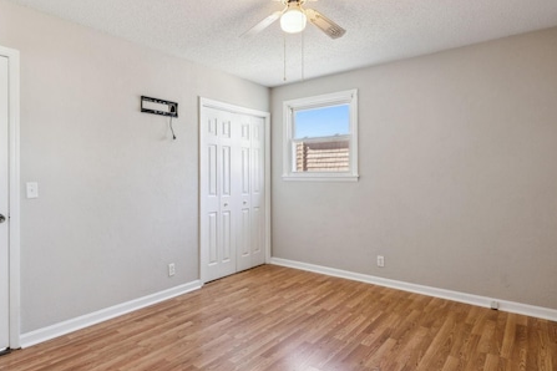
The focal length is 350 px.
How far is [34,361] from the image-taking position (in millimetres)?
2169

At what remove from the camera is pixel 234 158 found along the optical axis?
433 centimetres

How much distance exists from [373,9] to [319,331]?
2.53 m

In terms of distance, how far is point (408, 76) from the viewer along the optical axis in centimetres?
387

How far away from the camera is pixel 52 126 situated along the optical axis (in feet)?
8.24

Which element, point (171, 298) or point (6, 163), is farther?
point (171, 298)

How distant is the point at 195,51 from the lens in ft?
11.2

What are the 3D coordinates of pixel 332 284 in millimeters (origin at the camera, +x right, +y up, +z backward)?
(583, -1123, -4039)

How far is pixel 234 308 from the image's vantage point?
127 inches

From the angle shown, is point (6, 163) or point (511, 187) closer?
point (6, 163)

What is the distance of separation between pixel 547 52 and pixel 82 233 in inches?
165

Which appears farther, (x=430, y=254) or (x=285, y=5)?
(x=430, y=254)

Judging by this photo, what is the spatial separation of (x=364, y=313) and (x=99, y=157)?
8.94 ft

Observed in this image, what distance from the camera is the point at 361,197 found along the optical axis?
4187 mm

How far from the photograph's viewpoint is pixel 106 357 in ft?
7.43

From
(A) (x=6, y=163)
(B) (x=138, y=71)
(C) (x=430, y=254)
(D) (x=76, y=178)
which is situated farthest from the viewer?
(C) (x=430, y=254)

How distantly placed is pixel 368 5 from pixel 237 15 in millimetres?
982

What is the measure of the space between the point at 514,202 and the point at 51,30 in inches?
164

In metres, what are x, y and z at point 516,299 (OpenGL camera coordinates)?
(2.10, -1.02, -3.38)

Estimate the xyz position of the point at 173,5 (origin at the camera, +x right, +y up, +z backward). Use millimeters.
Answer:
(-782, 1333, -2484)

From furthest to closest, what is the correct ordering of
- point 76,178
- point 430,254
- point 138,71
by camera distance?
1. point 430,254
2. point 138,71
3. point 76,178

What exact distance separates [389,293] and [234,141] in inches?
96.7

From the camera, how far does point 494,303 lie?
3448mm
